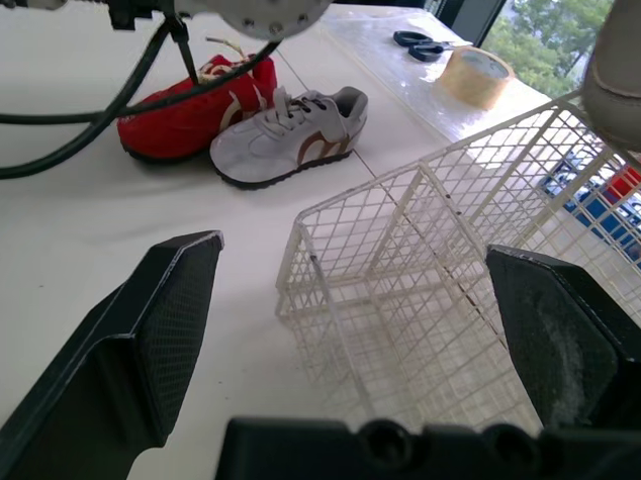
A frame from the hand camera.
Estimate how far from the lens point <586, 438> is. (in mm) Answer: 49mm.
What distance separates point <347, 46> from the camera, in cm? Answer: Maybe 59.0cm.
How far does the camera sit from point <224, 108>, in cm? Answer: Looks like 35.9cm.
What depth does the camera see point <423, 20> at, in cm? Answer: 71.6cm or so.
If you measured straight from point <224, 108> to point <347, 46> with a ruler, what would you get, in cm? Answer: ~31.6cm
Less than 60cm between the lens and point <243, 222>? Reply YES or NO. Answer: YES
